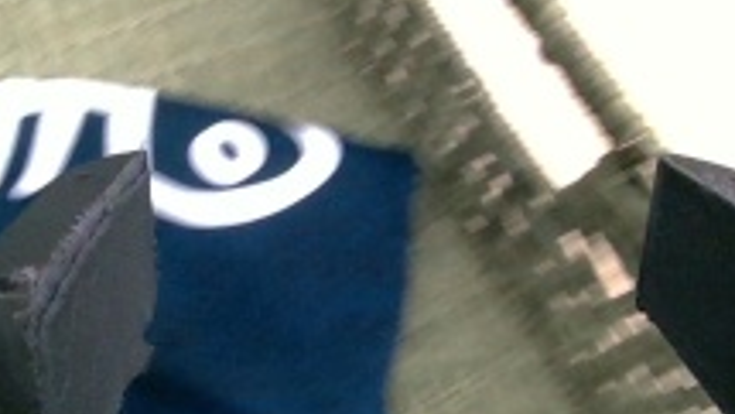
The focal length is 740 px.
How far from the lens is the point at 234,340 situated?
0.228m

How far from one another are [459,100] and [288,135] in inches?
2.37

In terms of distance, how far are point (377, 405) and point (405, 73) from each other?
11.4 cm

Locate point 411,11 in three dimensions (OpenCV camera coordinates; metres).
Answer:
(0.015, -0.067, 0.253)

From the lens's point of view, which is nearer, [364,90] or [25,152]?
[25,152]

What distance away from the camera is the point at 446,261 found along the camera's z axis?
10.31 inches

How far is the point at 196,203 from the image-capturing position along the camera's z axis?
0.243 m

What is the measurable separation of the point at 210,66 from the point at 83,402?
0.206 m

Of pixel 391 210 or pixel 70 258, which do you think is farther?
pixel 391 210

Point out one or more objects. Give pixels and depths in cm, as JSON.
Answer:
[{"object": "dark blue cloth", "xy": [261, 309], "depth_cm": 23.5}, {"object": "woven basket", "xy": [500, 169], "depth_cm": 24.4}]

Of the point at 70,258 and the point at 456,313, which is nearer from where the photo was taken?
the point at 70,258

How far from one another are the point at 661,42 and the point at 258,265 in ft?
0.684

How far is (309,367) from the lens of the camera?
0.231 m

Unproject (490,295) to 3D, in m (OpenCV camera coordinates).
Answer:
(0.042, 0.030, 0.261)

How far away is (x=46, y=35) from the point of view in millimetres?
264

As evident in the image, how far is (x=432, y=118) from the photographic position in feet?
0.858

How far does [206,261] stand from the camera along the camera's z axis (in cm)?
23.6

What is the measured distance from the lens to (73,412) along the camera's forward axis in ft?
0.259
